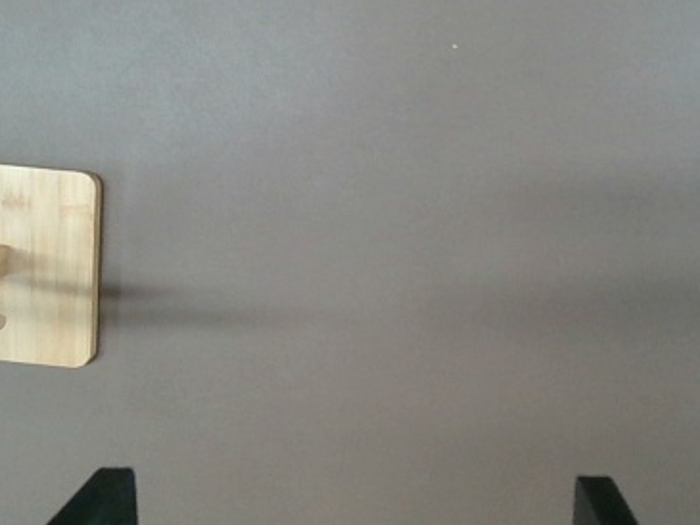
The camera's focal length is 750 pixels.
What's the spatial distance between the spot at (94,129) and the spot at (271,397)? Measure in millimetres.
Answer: 259
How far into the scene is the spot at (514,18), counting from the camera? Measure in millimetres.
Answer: 559
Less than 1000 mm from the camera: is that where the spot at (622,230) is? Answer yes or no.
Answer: yes
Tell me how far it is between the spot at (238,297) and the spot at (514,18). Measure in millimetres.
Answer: 312
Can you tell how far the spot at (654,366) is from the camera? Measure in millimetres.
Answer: 602
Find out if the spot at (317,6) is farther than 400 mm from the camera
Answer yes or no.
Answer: yes
